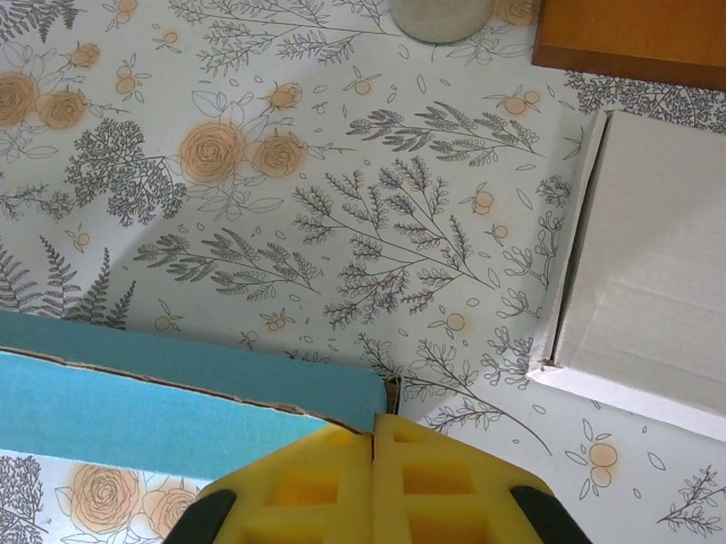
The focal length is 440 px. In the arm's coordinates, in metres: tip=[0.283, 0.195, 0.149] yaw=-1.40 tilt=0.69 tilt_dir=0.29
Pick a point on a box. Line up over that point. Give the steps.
Box: pixel (631, 334)
Going straight down, the gripper lands at: (395, 407)
Offset right in the image ≈ 0.106 m
Offset up in the image ≈ 0.030 m
Image right, in the arm's axes = (cos(yaw), sin(yaw)) = (cos(-1.40), sin(-1.40)) = (0.170, -0.985)
Image up, in the arm's axes = (-sin(yaw), cos(yaw)) = (0.985, 0.170)
Move = offset right · image right + offset up · image up = 0.106 · (0.170, -0.985) + 0.030 · (0.985, 0.170) = (0.048, -0.099) m
New position = tip + move = (0.283, 0.195) + (0.048, -0.099) = (0.331, 0.096) m
Length of the move = √(0.048² + (-0.099)²) = 0.110 m
Lined up before the move (within 0.02 m)? 0.110 ≥ 0.02, so no
